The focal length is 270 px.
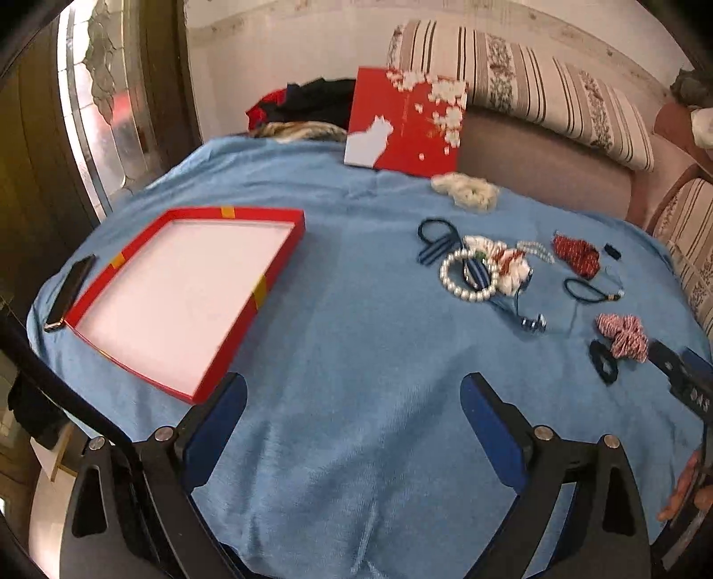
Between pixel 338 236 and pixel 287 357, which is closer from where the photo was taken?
pixel 287 357

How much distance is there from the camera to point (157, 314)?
0.246 m

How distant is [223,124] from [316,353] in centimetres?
122.0

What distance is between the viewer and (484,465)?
0.161m

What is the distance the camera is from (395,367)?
22.5cm

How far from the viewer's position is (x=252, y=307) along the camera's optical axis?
0.241 metres

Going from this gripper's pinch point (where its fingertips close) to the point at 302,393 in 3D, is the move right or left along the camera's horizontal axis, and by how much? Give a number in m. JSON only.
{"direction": "left", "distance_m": 0.041}

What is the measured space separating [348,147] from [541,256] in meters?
0.428

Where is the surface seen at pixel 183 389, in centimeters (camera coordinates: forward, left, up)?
(19.3, 14.8, -7.9)

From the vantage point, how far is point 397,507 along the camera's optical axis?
0.144 m

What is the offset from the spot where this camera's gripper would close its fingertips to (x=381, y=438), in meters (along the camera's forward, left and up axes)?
(0.049, -0.020, -0.068)

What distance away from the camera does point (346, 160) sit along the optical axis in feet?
1.741

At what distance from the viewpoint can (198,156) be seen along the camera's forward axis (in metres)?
0.585

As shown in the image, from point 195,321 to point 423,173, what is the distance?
0.485 meters

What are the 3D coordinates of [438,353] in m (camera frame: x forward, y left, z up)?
(0.235, -0.075, -0.050)

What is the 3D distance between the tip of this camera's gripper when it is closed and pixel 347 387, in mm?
88

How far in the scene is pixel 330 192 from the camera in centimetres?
43.9

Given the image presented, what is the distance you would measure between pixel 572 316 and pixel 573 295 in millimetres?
43

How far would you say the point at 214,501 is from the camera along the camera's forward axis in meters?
0.139

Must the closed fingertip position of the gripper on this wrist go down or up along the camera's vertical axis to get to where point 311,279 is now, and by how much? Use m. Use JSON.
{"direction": "up", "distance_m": 0.055}

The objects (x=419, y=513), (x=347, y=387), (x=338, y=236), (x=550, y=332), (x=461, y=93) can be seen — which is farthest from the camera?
(x=461, y=93)

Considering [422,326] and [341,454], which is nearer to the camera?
[341,454]

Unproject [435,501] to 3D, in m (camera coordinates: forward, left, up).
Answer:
(0.146, -0.056, -0.142)

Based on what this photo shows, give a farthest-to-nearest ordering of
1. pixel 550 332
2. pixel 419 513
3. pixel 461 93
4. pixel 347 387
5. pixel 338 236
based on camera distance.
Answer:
pixel 461 93, pixel 338 236, pixel 550 332, pixel 347 387, pixel 419 513

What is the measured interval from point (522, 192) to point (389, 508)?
67.6 centimetres

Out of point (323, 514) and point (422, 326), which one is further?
point (422, 326)

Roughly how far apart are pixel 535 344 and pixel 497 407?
8.36 inches
